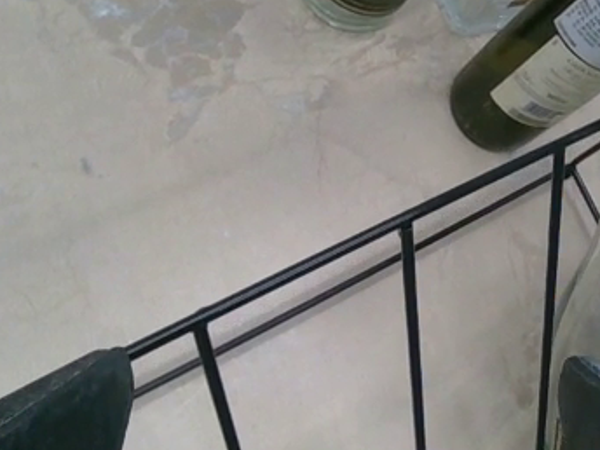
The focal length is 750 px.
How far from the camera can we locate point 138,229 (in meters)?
0.463

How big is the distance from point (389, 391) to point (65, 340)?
0.197 metres

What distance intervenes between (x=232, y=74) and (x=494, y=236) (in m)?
0.215

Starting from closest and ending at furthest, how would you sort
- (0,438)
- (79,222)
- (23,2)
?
(0,438), (79,222), (23,2)

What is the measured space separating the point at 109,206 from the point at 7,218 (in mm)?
55

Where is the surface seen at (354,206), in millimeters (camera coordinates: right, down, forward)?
(38, -12, 509)

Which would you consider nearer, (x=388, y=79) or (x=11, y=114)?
(x=11, y=114)

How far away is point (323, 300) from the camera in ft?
1.552

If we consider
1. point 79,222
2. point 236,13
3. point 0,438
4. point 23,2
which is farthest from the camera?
point 236,13

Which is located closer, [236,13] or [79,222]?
[79,222]

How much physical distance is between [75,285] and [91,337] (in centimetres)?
3.1

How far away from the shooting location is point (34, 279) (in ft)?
1.440

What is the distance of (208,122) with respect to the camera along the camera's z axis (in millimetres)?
496

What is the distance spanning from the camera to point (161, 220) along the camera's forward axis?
1.538 ft

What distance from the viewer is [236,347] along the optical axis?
0.459 m

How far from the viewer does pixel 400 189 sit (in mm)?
522

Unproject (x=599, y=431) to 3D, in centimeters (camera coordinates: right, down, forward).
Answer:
(4.9, 3.4, 11.8)

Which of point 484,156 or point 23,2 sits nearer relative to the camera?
point 23,2

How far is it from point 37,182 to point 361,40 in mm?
243

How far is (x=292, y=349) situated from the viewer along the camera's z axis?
46.8 cm

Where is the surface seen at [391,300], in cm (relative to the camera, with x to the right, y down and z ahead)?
(6.1, 5.0, 49.5)

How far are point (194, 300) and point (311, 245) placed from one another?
3.29 inches

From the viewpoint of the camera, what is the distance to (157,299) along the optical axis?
0.455m
